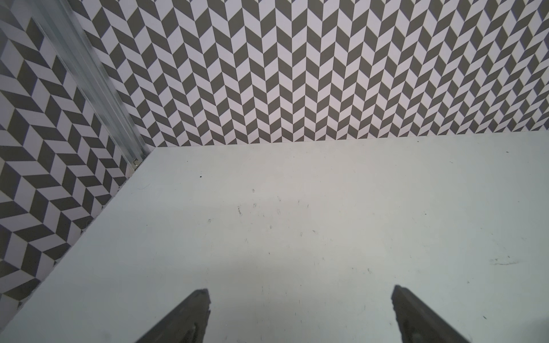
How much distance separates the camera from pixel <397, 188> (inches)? 12.3 inches
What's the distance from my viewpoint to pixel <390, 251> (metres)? 0.233 metres
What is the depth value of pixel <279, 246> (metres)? 0.235 metres
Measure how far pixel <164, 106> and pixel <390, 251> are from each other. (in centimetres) 43.2 centimetres
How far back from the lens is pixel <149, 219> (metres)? 0.264 metres
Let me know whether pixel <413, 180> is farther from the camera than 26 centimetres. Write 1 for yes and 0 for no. 1
